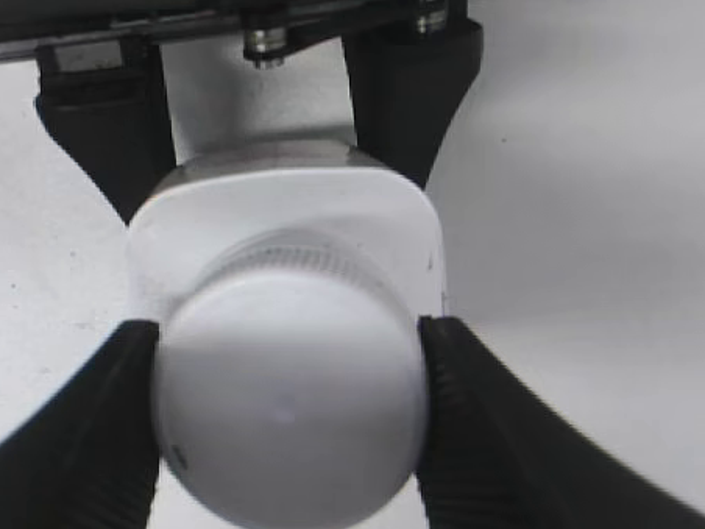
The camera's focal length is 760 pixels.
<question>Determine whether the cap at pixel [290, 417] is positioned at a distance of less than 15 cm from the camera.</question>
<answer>yes</answer>
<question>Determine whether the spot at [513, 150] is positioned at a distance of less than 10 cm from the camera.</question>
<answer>no</answer>
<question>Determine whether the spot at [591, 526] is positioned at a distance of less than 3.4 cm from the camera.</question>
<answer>no</answer>
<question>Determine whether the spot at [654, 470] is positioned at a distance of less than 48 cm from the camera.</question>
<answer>yes</answer>
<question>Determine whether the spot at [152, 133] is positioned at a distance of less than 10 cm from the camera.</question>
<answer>no</answer>
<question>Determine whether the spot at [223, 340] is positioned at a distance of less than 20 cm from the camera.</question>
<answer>yes</answer>
